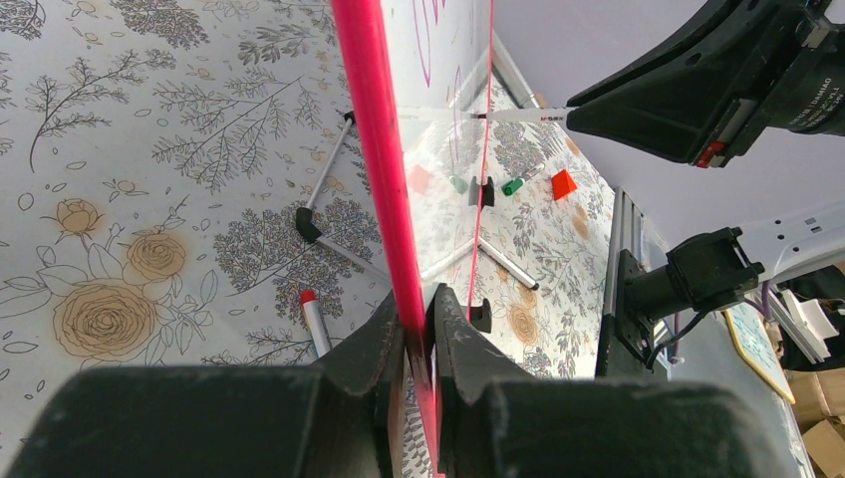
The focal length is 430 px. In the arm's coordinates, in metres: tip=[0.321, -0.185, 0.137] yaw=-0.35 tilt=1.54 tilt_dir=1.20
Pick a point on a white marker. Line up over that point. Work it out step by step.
White marker: pixel (309, 303)
Going straight down, the gripper lands at: (274, 395)
Error right in the picture ~ 0.007 m
Error up in the picture ~ 0.055 m
Picture right, in the arm's axes = (cos(yaw), sin(yaw)) = (cos(-0.35), sin(-0.35)) = (0.939, -0.343)
Picture up, in the arm's axes = (-sin(yaw), cos(yaw)) = (0.343, 0.939)
Move = error right * picture right + error up * picture up = 0.007 * (0.939, -0.343) + 0.055 * (0.343, 0.939) = (0.025, 0.049) m
New position = tip + move = (0.321, -0.185) + (0.025, 0.049) = (0.346, -0.136) m
Distance to move = sqrt(0.025**2 + 0.049**2) = 0.055 m
Lined up already (within 0.02 m)? 0.055 >= 0.02, so no
